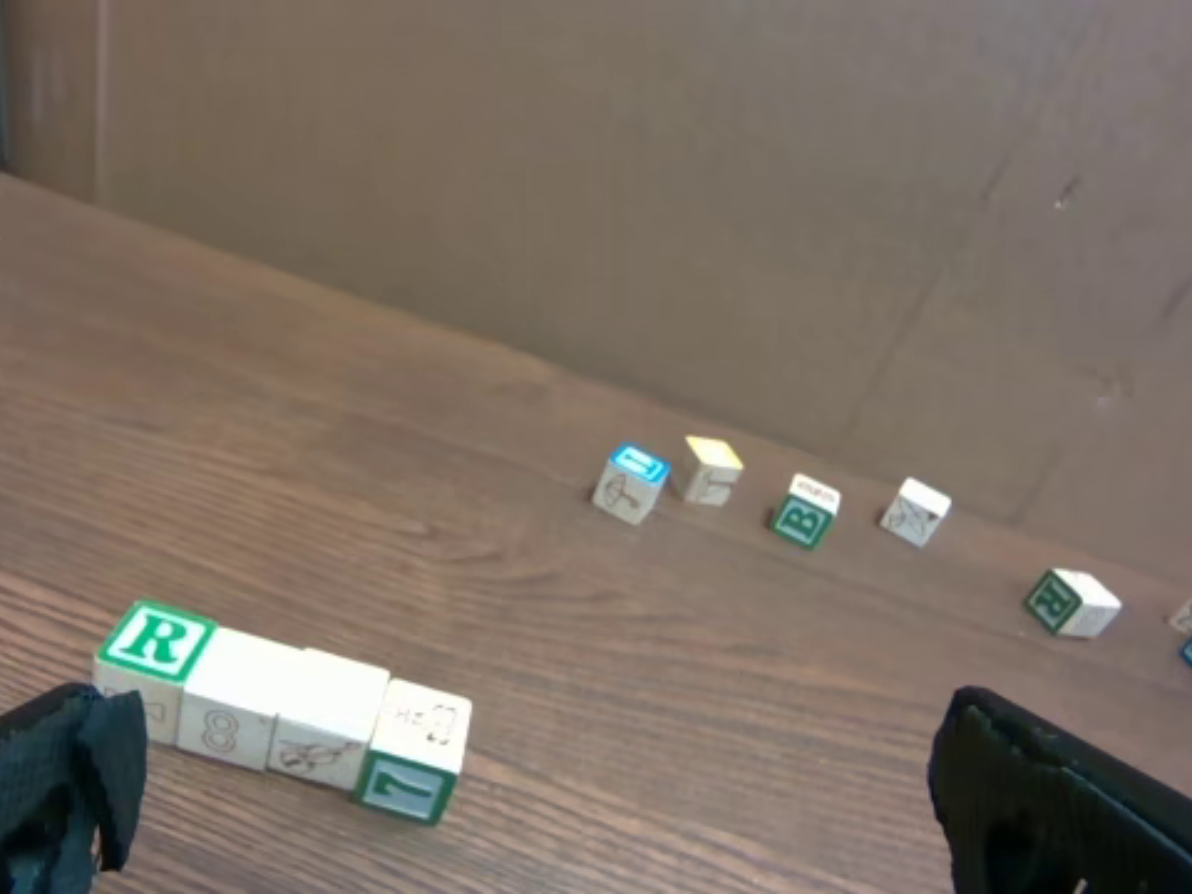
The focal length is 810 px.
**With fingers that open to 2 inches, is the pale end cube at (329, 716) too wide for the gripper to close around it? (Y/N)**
N

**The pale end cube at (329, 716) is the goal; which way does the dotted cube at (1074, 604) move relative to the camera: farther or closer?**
closer

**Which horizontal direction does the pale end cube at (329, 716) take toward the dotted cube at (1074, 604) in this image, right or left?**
right

